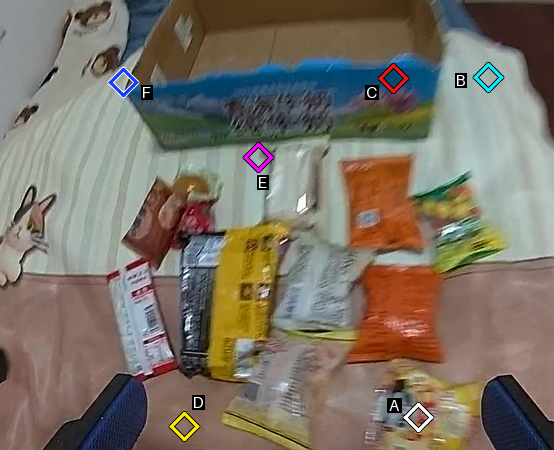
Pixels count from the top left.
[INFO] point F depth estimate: 0.612m.
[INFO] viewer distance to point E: 0.464m.
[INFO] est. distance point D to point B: 0.552m.
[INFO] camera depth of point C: 0.372m.
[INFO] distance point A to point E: 0.319m.
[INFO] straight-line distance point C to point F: 0.444m.
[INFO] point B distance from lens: 0.472m.
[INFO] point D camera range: 0.343m.
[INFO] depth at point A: 0.286m.
